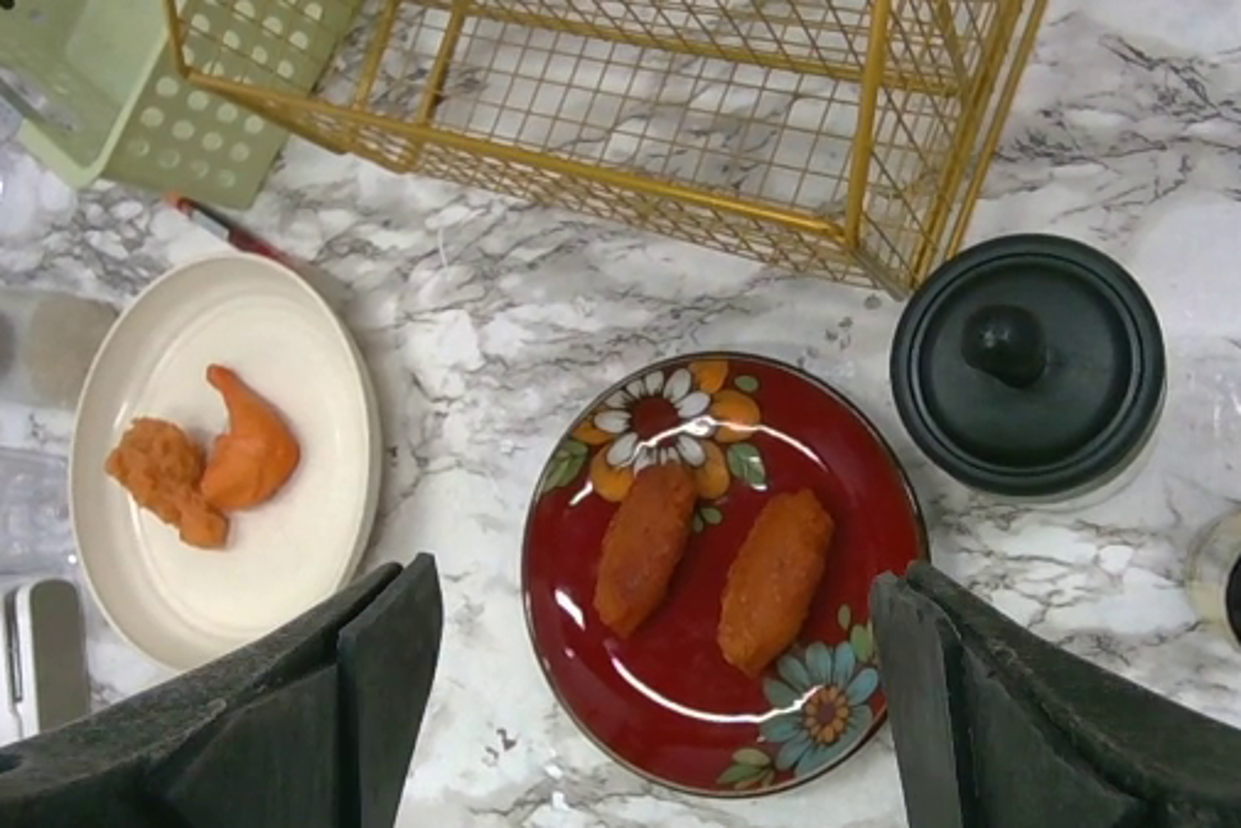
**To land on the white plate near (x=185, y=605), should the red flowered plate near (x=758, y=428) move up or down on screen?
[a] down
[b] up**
[a] down

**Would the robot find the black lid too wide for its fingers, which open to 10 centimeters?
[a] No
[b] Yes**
[a] No

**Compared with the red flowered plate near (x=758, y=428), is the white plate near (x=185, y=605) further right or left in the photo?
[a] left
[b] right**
[a] left

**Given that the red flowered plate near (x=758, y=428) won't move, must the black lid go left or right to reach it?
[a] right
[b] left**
[b] left

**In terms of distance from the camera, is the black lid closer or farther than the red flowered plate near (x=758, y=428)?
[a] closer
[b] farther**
[a] closer

